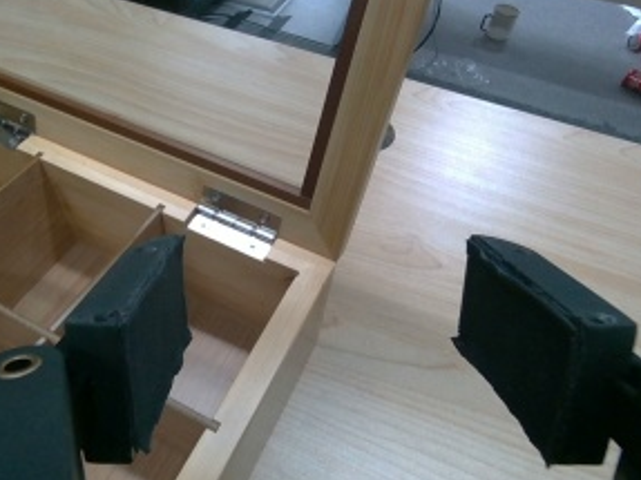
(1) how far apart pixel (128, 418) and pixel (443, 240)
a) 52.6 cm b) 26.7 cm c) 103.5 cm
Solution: b
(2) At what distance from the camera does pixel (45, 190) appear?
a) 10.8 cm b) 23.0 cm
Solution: b
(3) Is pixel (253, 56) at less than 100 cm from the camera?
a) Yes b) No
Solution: a
